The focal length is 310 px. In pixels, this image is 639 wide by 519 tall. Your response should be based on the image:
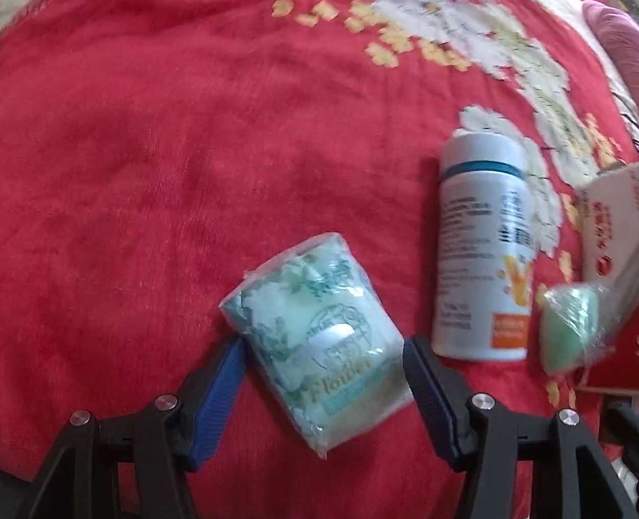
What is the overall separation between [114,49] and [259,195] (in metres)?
0.144

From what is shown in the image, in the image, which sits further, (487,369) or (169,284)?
(487,369)

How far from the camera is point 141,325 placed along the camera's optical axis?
0.353ft

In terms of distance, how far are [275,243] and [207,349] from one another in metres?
0.051

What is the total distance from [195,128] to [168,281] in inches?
2.77

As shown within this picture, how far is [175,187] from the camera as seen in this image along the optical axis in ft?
0.394

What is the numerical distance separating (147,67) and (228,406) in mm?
172

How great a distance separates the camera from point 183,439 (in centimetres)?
6.5

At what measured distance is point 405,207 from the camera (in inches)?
5.90

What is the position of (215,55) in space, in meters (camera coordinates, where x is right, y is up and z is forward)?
(-0.059, 0.115, 0.142)

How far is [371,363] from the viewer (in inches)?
4.31

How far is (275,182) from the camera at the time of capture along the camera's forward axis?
133mm

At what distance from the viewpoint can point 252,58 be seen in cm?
14.6

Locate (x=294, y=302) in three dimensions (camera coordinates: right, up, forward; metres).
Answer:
(-0.009, -0.015, 0.109)

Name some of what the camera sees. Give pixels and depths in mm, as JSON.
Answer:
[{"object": "red floral bedspread", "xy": [151, 132], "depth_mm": 121}, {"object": "orange label", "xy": [509, 332], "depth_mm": 114}, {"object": "pale green tissue pack", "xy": [318, 336], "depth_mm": 107}]

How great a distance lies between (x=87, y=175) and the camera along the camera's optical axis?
0.364ft

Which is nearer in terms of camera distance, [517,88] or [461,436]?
[461,436]
